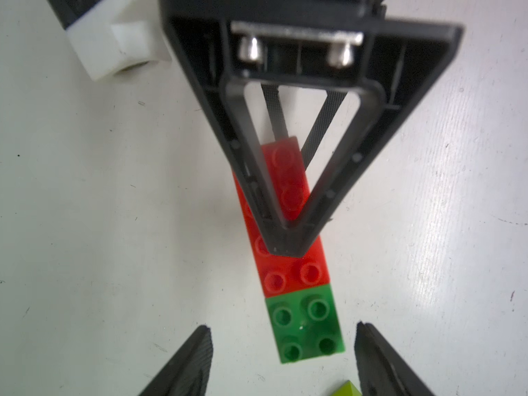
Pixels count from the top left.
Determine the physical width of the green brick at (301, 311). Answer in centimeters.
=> 3 centimeters.
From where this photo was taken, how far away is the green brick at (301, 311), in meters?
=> 0.11 meters.
